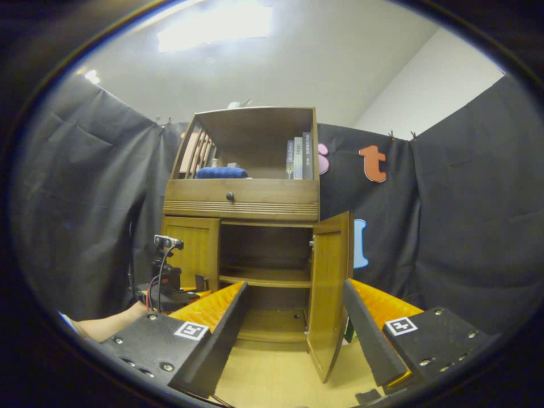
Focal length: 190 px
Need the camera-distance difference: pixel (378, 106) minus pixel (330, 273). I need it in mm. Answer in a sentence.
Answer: The gap is 1348 millimetres.
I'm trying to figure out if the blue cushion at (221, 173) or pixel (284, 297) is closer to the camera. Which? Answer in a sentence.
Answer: The closer one is the blue cushion at (221, 173).
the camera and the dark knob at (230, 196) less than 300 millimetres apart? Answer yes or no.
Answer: No
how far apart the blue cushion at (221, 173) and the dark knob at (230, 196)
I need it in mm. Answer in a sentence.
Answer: I get 133 millimetres.
